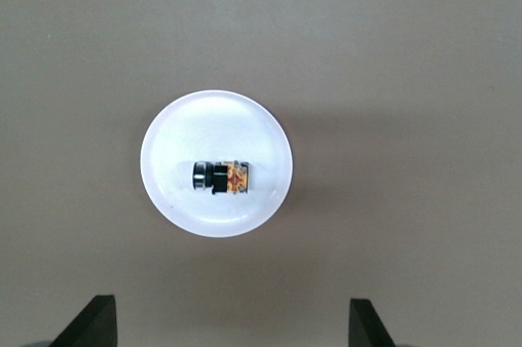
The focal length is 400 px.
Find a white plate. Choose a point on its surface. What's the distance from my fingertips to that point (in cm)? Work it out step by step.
Where the fingertips would meet: at (236, 308), depth ≈ 16.4 cm
White plate: at (209, 125), depth ≈ 48.7 cm
Forward = object depth - fingertip depth = 48.7 - 16.4 = 32.3 cm
Right of the fingertips ≈ -5.5 cm
Down from the fingertips ≈ -10.6 cm
Straight-line distance = √(forward² + right² + down²) = √(32.3² + (-5.5)² + (-10.6)²) = 34.4 cm
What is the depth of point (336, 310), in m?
0.54
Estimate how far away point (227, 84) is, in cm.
47.7
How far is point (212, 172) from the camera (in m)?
0.48
